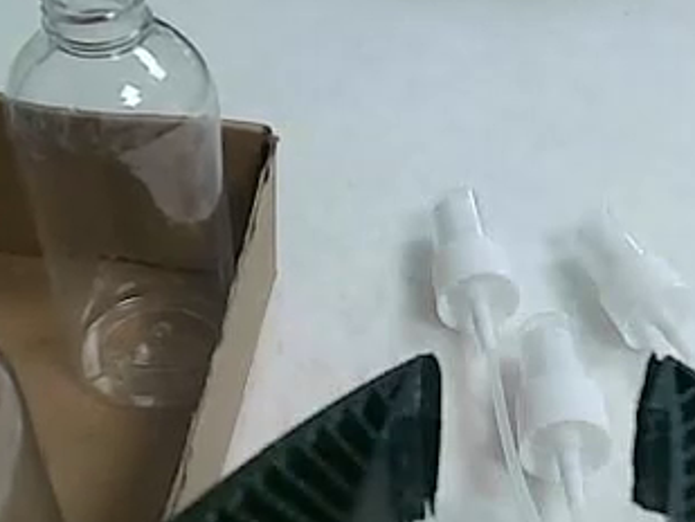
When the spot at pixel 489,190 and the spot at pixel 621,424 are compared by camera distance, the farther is the spot at pixel 489,190.
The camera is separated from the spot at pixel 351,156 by 372 mm.
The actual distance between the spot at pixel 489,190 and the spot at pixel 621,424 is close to 109 mm.
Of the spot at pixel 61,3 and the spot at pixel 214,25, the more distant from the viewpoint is the spot at pixel 214,25.
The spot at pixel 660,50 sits 439 mm from the camera.
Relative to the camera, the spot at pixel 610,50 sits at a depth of 436 mm.
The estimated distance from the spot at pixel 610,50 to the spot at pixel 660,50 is 23 mm.
